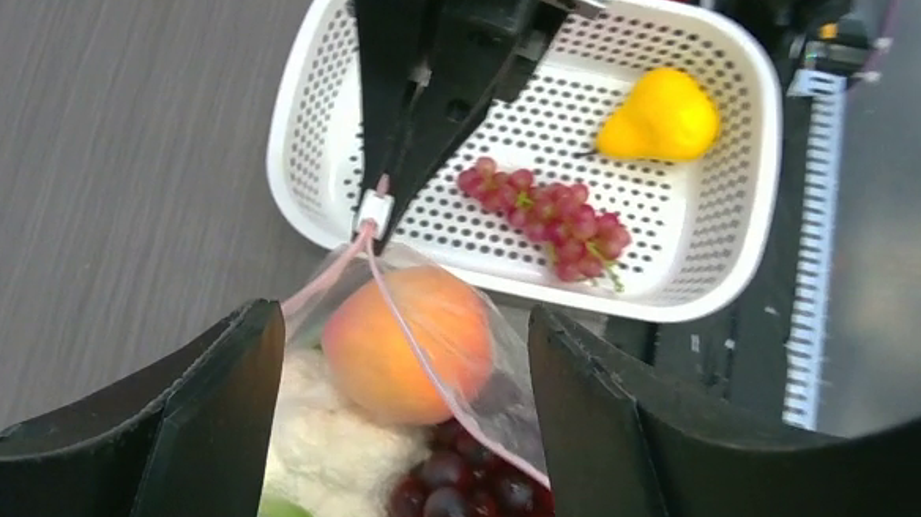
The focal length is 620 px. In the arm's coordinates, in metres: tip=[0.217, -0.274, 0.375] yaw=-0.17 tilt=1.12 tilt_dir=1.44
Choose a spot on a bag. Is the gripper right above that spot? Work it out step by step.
Bag: at (404, 385)
Where the gripper would land: (425, 346)
Error right in the image: about -0.010 m
Error up in the image: about -0.016 m
Image right, in the arm's axes = (cos(yaw), sin(yaw)) = (cos(-0.17), sin(-0.17)) = (0.986, -0.169)
Image up, in the arm's axes = (-sin(yaw), cos(yaw)) = (0.169, 0.986)
Move = error right * image right + error up * image up = -0.010 * (0.986, -0.169) + (-0.016) * (0.169, 0.986) = (-0.013, -0.014) m
Goal = tip + move = (0.217, -0.274) + (-0.013, -0.014) = (0.204, -0.288) m
Length of the move = sqrt((-0.013)^2 + (-0.014)^2) = 0.019 m
Lined up (within 0.02 m)? 0.019 < 0.02, so yes
